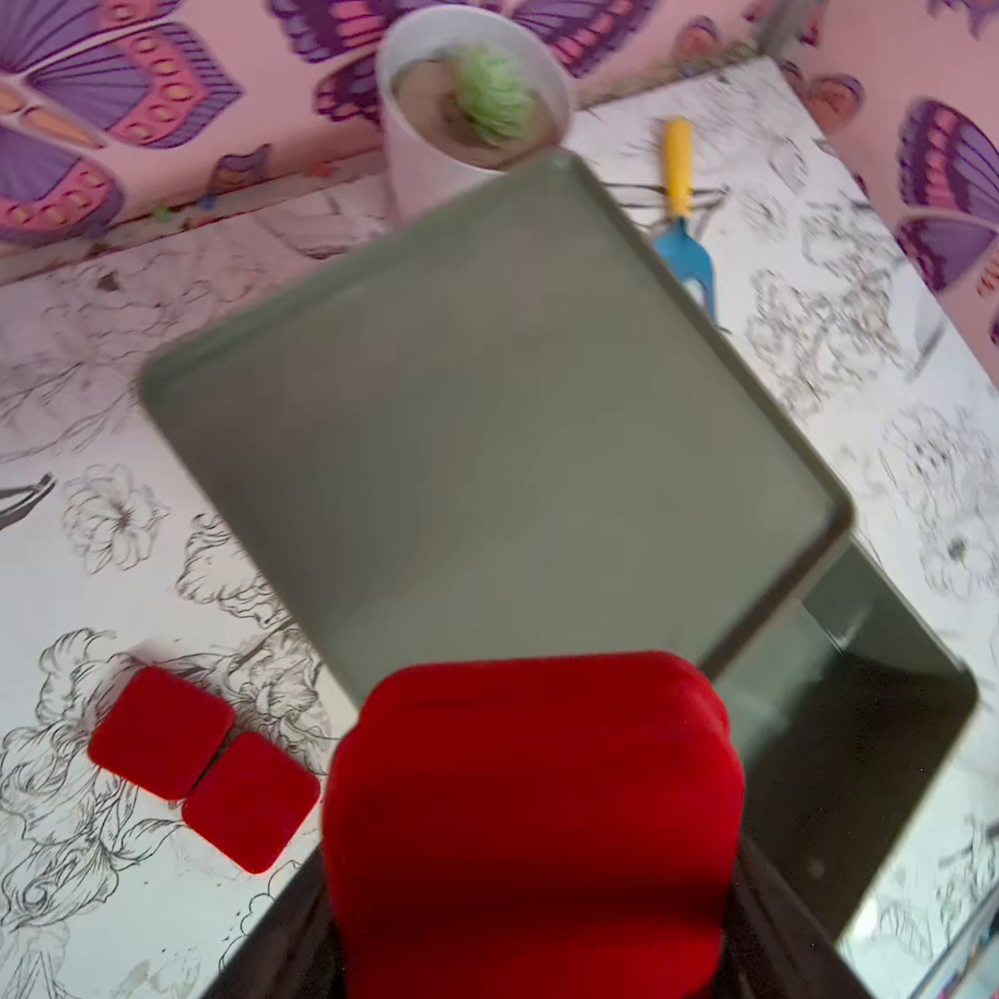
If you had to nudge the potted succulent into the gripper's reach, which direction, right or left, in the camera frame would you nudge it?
right

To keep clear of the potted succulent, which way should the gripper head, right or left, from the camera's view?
right

